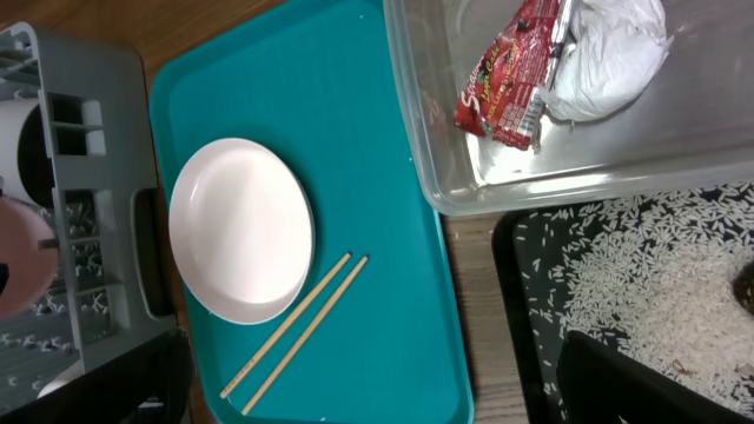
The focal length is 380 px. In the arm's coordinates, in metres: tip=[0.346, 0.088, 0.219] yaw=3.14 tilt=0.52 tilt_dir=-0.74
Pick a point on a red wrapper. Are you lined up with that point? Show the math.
Red wrapper: at (498, 107)
Where the gripper would land: (486, 231)
Gap right in the picture ≈ 0.009 m
Gap up in the picture ≈ 0.093 m
Picture right, in the arm's axes = (cos(yaw), sin(yaw)) = (cos(3.14), sin(3.14)) = (-1.000, 0.002)
Picture up, in the arm's axes = (-sin(yaw), cos(yaw)) = (-0.002, -1.000)
Move = gap right · picture right + gap up · picture up = 0.009 · (-1.000, 0.002) + 0.093 · (-0.002, -1.000) = (-0.009, -0.093) m
New position = tip + move = (0.346, 0.088) + (-0.009, -0.093) = (0.337, -0.005) m
Length of the move = √((-0.009)² + (-0.093)²) = 0.093 m
Lined up (within 0.02 m)? 0.093 ≥ 0.02, so no
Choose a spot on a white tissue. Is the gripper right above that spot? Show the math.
White tissue: at (608, 70)
Where the gripper would land: (486, 231)
Gap right in the picture ≈ 0.073 m
Gap up in the picture ≈ 0.107 m
Picture right, in the arm's axes = (cos(yaw), sin(yaw)) = (cos(3.14), sin(3.14)) = (-1.000, 0.002)
Picture up, in the arm's axes = (-sin(yaw), cos(yaw)) = (-0.002, -1.000)
Move = gap right · picture right + gap up · picture up = 0.073 · (-1.000, 0.002) + 0.107 · (-0.002, -1.000) = (-0.073, -0.107) m
New position = tip + move = (0.346, 0.088) + (-0.073, -0.107) = (0.273, -0.019) m
Length of the move = √((-0.073)² + (-0.107)²) = 0.130 m
Lined up (within 0.02 m)? 0.130 ≥ 0.02, so no
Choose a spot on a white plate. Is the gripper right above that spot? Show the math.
White plate: at (242, 227)
Where the gripper would land: (486, 231)
Gap right in the picture ≈ -0.249 m
Gap up in the picture ≈ -0.011 m
Picture right, in the arm's axes = (cos(yaw), sin(yaw)) = (cos(3.14), sin(3.14)) = (-1.000, 0.002)
Picture up, in the arm's axes = (-sin(yaw), cos(yaw)) = (-0.002, -1.000)
Move = gap right · picture right + gap up · picture up = -0.249 · (-1.000, 0.002) + (-0.011) · (-0.002, -1.000) = (0.249, 0.011) m
New position = tip + move = (0.346, 0.088) + (0.249, 0.011) = (0.595, 0.099) m
Length of the move = √(0.249² + 0.011²) = 0.249 m
Lined up (within 0.02 m)? 0.249 ≥ 0.02, so no
